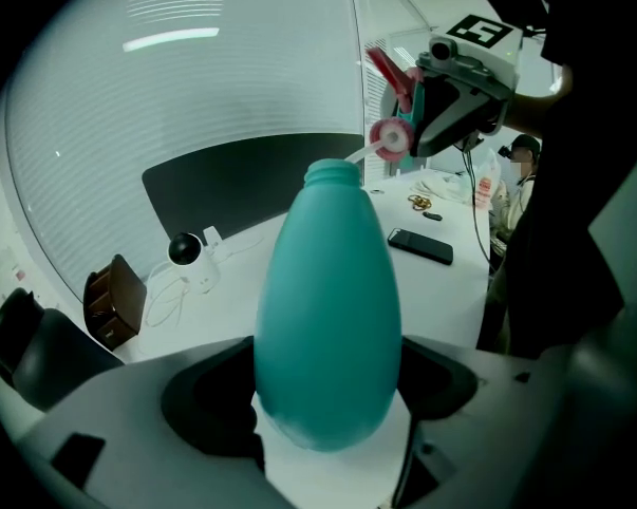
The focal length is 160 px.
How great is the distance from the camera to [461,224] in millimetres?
416

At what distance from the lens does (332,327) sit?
49 millimetres

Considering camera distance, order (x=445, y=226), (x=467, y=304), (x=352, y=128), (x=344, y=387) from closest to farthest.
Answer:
(x=344, y=387) < (x=467, y=304) < (x=445, y=226) < (x=352, y=128)

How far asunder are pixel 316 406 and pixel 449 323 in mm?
244

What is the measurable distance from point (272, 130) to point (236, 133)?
0.393ft

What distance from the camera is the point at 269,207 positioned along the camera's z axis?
1.666 feet

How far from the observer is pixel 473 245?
32.1 centimetres

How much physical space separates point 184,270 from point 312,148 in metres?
0.53

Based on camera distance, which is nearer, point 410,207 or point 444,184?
point 410,207

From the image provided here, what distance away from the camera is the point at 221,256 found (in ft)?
1.25

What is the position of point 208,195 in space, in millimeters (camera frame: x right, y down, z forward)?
(-290, -156, 365)

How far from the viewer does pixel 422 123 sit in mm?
88

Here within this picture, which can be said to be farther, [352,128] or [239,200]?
[352,128]

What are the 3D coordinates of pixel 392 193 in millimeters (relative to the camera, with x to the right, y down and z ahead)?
(331, -278, 656)

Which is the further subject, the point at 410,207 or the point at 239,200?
the point at 410,207

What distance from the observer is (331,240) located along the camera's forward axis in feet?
0.18

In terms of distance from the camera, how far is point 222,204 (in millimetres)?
400

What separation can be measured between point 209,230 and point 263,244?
16.5 centimetres

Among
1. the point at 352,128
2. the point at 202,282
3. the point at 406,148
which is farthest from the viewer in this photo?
the point at 352,128

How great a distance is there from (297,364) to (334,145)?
2.302 ft

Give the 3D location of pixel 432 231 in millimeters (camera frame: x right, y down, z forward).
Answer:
(317, -66, 384)

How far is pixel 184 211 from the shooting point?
0.34 metres

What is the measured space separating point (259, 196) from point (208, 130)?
0.799ft
